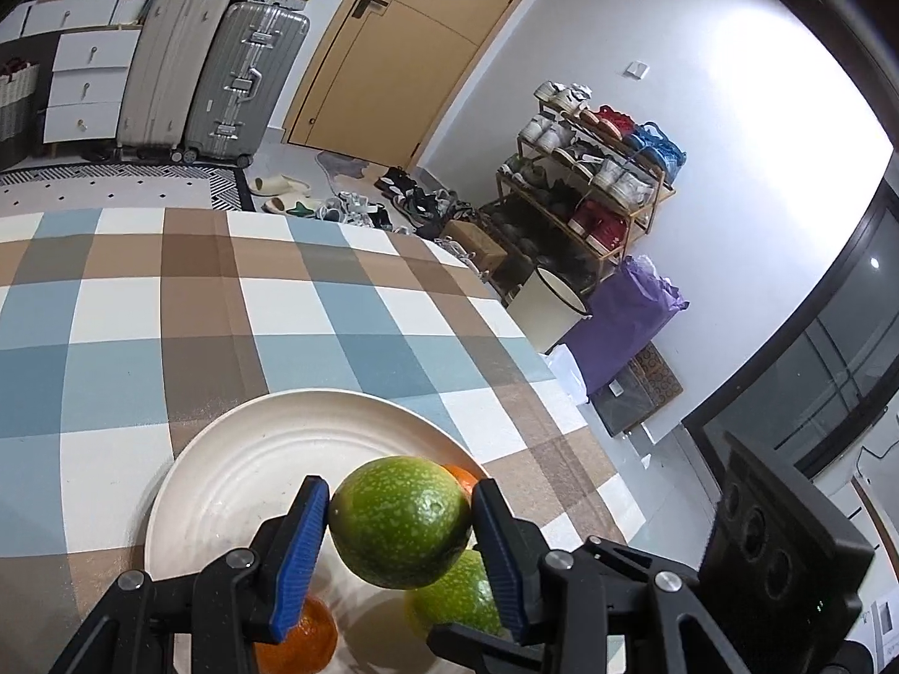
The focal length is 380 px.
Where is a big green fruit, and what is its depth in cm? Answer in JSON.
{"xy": [398, 514], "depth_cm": 10.4}
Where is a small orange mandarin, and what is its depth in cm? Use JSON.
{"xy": [305, 651], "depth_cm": 11.1}
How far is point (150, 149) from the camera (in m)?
1.058
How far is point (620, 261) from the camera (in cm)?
123.9
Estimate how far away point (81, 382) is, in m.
0.158
